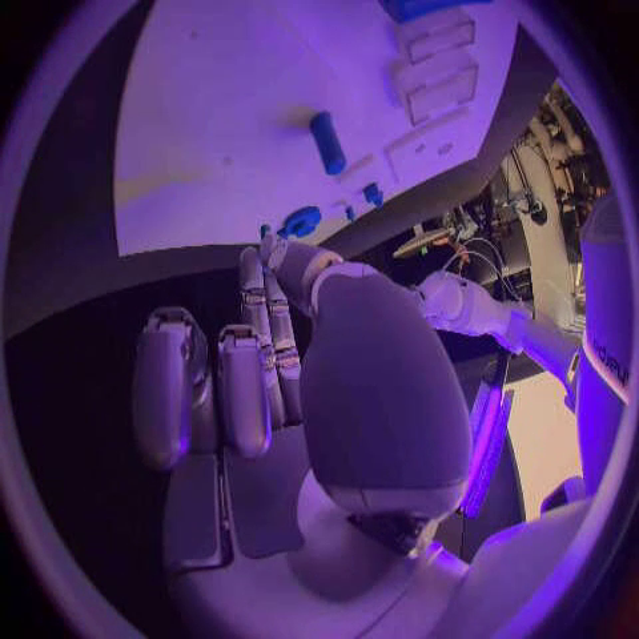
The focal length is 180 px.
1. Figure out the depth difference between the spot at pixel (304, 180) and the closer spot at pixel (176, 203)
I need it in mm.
60
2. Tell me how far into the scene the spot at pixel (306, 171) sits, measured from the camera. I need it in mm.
167
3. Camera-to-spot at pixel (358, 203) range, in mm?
283
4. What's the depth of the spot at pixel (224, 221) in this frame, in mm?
191
